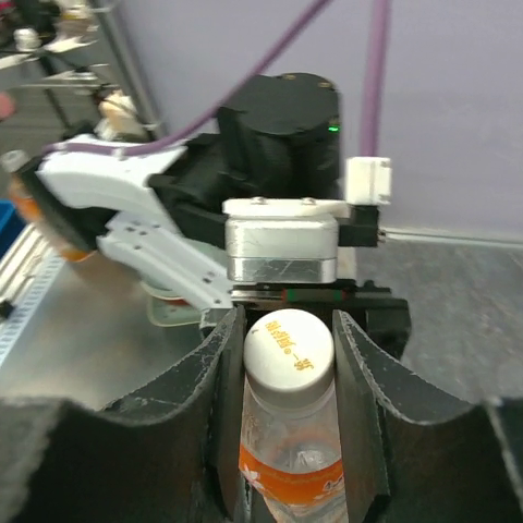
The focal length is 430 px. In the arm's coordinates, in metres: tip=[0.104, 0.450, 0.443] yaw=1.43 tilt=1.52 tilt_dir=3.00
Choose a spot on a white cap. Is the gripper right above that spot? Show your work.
White cap: at (290, 349)
Spot straight below the gripper: (291, 322)
Offset right in the image ≈ 0.000 m
Offset up in the image ≈ -0.016 m
Image right, in the arm's axes = (cos(yaw), sin(yaw)) = (cos(1.43), sin(1.43)) = (0.140, 0.990)
Image up, in the arm's axes = (-sin(yaw), cos(yaw)) = (-0.990, 0.140)
Move = offset right * image right + offset up * image up = 0.000 * (0.140, 0.990) + (-0.016) * (-0.990, 0.140) = (0.016, -0.002) m
Target = tip + move = (0.104, 0.450) + (0.016, -0.002) = (0.120, 0.448) m
Distance to move = sqrt(0.016^2 + (-0.002)^2) = 0.016 m
Lined up (within 0.02 m)? 0.016 < 0.02, so yes
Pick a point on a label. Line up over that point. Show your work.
Label: at (309, 489)
Spot straight below the gripper: (291, 322)
Offset right in the image ≈ 0.002 m
Offset up in the image ≈ -0.044 m
Image right, in the arm's axes = (cos(yaw), sin(yaw)) = (cos(1.43), sin(1.43)) = (0.140, 0.990)
Image up, in the arm's axes = (-sin(yaw), cos(yaw)) = (-0.990, 0.140)
Move = offset right * image right + offset up * image up = 0.002 * (0.140, 0.990) + (-0.044) * (-0.990, 0.140) = (0.044, -0.004) m
Target = tip + move = (0.104, 0.450) + (0.044, -0.004) = (0.148, 0.446) m
Distance to move = sqrt(0.044^2 + (-0.004)^2) = 0.044 m
Lined up before the move (within 0.02 m)? 0.044 >= 0.02, so no
